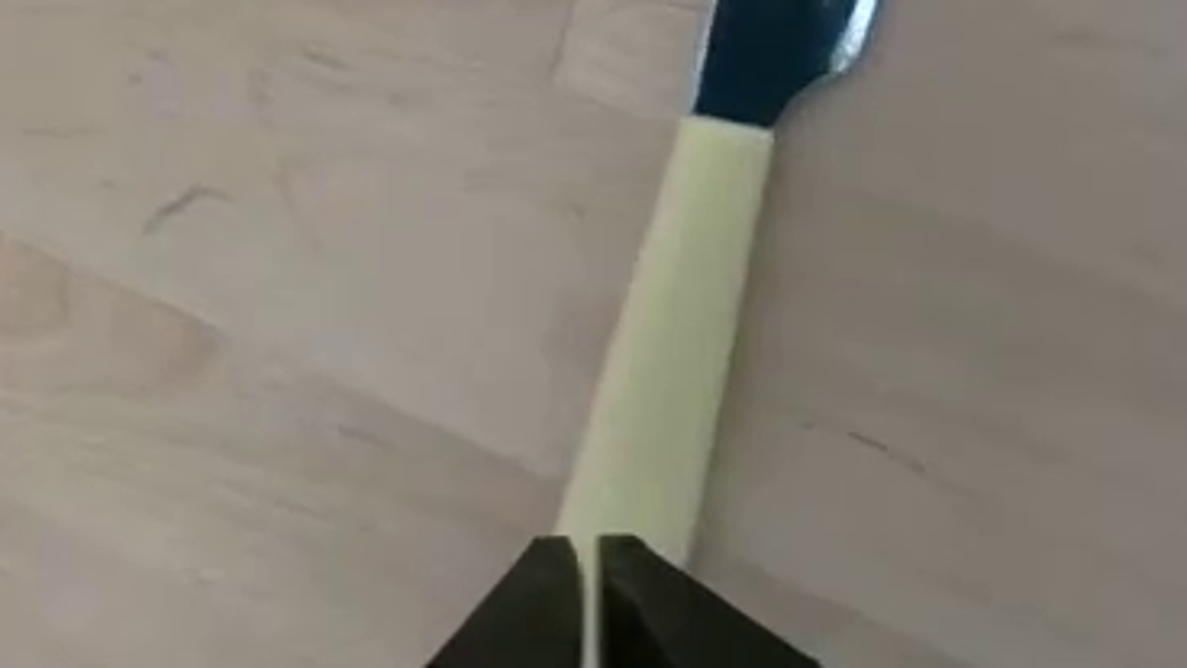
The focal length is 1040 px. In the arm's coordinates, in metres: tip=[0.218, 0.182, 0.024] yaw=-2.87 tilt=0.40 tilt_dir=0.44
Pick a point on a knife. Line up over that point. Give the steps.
Knife: pixel (685, 298)
Where the gripper would land: (633, 483)
Gap right in the picture: about 0.005 m
Gap up in the picture: about 0.024 m
Picture right, in the arm's axes = (cos(yaw), sin(yaw)) = (cos(-2.87), sin(-2.87)) = (-0.963, -0.268)
Picture up, in the arm's axes = (-sin(yaw), cos(yaw)) = (0.268, -0.963)
Move = gap right * picture right + gap up * picture up = 0.005 * (-0.963, -0.268) + 0.024 * (0.268, -0.963) = (0.002, -0.024) m
Goal = tip + move = (0.218, 0.182) + (0.002, -0.024) = (0.220, 0.158) m
Length of the move = sqrt(0.002^2 + (-0.024)^2) = 0.024 m
Already lined up (within 0.02 m)? 0.024 >= 0.02, so no
